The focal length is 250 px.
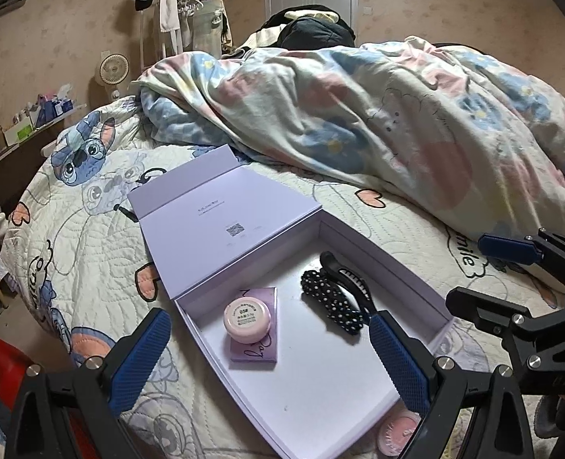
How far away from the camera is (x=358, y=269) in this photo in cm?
31.9

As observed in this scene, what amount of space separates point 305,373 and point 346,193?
0.32 meters

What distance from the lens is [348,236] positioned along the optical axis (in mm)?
312

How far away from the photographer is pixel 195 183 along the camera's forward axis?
1.432ft

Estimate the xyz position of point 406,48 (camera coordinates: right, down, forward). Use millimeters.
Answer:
(323, -462, 445)

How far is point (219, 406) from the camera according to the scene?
0.20 meters

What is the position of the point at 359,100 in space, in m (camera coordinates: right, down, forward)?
(0.152, -0.252, 0.422)

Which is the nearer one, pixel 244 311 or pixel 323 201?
pixel 244 311

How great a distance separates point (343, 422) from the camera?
18.5 centimetres

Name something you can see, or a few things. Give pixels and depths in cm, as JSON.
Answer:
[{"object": "crumpled floral duvet", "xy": [370, 120], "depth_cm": 42.2}, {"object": "quilted Stitch bedspread", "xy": [80, 217], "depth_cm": 37.4}, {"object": "open lilac box", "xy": [354, 245], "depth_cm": 31.0}, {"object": "small purple case", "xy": [257, 354], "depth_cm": 23.3}, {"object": "black hair clip", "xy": [346, 276], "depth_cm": 27.6}, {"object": "pink round compact", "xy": [398, 431], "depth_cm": 16.8}]

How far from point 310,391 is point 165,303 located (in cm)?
20.4

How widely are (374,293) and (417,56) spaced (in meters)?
0.56

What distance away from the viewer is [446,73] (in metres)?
0.36

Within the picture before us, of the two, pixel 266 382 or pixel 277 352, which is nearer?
pixel 266 382

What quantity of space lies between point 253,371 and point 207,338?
0.07m

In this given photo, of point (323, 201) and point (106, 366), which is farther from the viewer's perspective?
point (323, 201)

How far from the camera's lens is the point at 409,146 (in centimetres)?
38.4

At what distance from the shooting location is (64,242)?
1.038 ft
